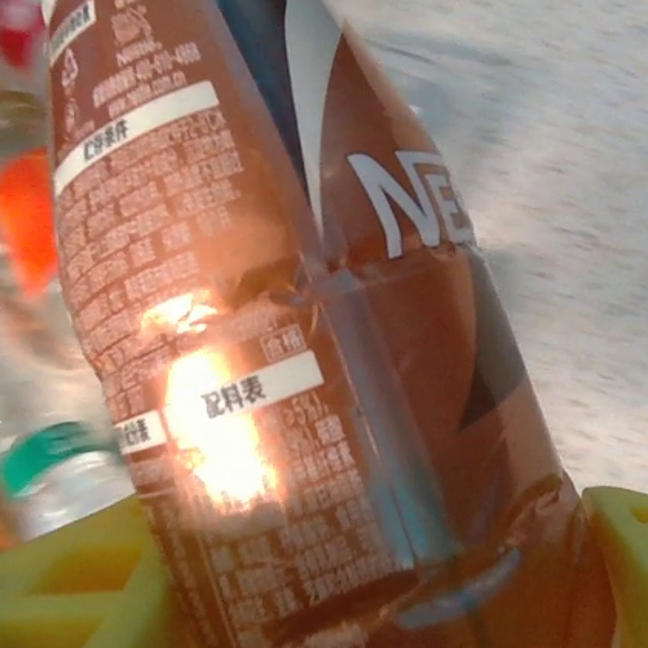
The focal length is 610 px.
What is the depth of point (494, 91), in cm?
29.1
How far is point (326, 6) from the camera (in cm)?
7.3
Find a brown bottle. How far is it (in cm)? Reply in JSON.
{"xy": [290, 323], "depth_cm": 5.8}
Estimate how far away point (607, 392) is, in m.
0.23
